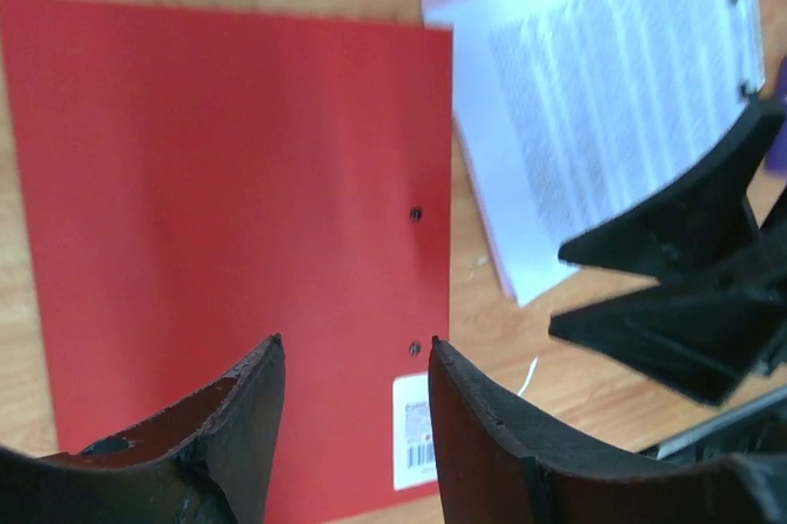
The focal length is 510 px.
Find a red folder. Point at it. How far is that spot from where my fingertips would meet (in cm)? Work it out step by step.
Where the fingertips would meet: pixel (355, 346), depth ≈ 14.9 cm
Red folder: pixel (235, 135), depth ≈ 28.1 cm
Ahead = object depth - fingertip depth = 28.1 - 14.9 = 13.2 cm
Right of the fingertips ≈ -6.8 cm
Down from the fingertips ≈ -10.1 cm
Distance = √(ahead² + right² + down²) = √(13.2² + (-6.8)² + (-10.1)²) = 18.0 cm
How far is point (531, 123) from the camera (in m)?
0.36
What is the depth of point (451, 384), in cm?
10.9
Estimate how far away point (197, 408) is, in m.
0.09
